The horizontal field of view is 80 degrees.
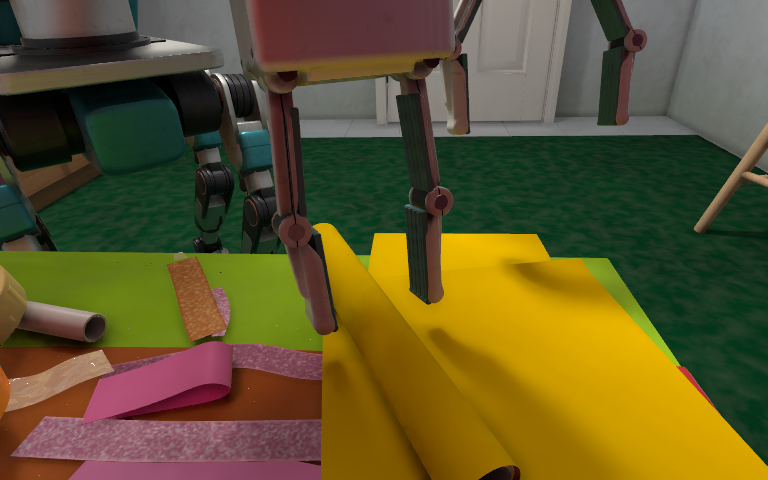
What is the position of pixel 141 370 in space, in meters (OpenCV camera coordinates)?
(-0.139, 0.075, 0.264)

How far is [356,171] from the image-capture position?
179.8 cm

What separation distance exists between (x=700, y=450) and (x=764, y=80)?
208.3 cm

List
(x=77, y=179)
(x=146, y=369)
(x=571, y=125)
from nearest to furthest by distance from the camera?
(x=146, y=369), (x=77, y=179), (x=571, y=125)

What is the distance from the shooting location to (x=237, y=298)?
1.103ft

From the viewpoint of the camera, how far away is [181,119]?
2.554ft

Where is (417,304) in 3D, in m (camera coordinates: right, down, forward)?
(0.023, 0.045, 0.320)

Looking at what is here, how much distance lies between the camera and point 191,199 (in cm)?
160.0

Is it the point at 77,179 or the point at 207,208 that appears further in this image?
the point at 77,179

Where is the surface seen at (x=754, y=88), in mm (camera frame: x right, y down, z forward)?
(1420, -581, 1767)

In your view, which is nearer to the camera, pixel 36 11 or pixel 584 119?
pixel 36 11

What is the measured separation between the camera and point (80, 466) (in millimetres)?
217

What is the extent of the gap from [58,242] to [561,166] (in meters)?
1.721

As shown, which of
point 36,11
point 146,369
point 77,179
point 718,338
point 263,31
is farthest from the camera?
point 77,179

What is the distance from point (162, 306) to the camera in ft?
1.078

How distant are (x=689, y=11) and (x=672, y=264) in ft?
5.492

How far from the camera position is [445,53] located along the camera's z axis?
0.739 feet

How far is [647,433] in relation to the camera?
22.5cm

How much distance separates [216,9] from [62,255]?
229.8cm

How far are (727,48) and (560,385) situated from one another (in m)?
2.314

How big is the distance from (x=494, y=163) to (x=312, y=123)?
108.2 centimetres

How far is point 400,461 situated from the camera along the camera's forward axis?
215mm

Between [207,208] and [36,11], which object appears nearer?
[36,11]
